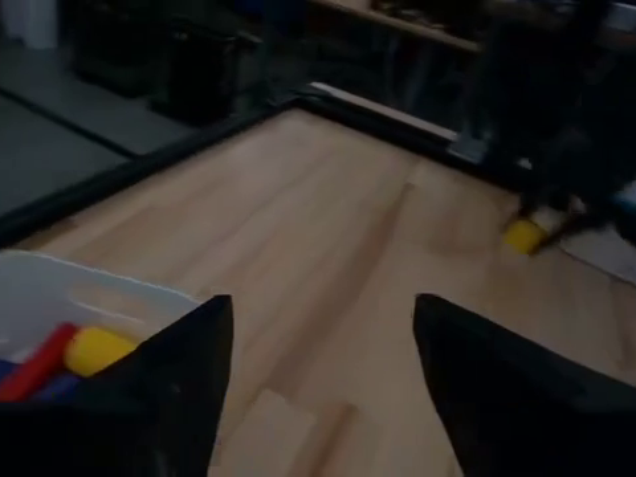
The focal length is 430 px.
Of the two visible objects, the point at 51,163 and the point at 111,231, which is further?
the point at 51,163

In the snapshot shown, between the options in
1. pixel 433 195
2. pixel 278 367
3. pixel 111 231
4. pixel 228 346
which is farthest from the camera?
pixel 433 195

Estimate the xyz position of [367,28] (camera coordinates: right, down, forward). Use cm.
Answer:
(37.6, -161.7, 333.6)

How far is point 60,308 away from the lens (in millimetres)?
259

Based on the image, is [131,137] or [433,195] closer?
[433,195]

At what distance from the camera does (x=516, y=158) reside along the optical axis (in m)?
0.692

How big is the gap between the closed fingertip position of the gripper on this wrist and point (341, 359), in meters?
0.244

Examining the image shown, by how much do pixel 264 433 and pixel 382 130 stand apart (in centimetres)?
58.7

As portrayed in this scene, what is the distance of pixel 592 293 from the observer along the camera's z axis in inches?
20.20

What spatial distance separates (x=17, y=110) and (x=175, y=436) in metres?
2.678

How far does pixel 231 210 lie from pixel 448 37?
99.72 inches

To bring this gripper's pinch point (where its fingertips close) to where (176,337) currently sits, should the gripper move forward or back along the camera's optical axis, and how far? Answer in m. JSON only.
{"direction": "back", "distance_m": 0.033}

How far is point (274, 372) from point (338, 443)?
2.61 inches

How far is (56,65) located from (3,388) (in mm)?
3181

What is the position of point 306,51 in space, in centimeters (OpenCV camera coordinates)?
(-10.1, -158.7, 363.7)

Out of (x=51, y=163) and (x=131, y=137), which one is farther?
(x=131, y=137)

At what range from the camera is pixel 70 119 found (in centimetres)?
218.0

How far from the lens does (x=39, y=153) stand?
1.875 metres

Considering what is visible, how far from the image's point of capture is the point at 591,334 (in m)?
0.449

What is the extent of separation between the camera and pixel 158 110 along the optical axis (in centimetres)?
250.3

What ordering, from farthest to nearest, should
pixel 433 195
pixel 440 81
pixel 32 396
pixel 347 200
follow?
pixel 440 81
pixel 433 195
pixel 347 200
pixel 32 396

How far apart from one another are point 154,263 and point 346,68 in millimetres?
3465

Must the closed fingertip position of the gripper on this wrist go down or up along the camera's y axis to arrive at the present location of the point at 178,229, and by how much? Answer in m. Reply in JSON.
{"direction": "up", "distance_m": 0.029}

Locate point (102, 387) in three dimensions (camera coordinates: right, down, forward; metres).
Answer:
(-0.031, 0.021, 0.058)

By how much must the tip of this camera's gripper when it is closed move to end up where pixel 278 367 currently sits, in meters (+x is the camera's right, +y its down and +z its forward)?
(-0.032, 0.077, 0.211)

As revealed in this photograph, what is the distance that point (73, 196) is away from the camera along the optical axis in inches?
15.73

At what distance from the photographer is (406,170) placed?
0.670m
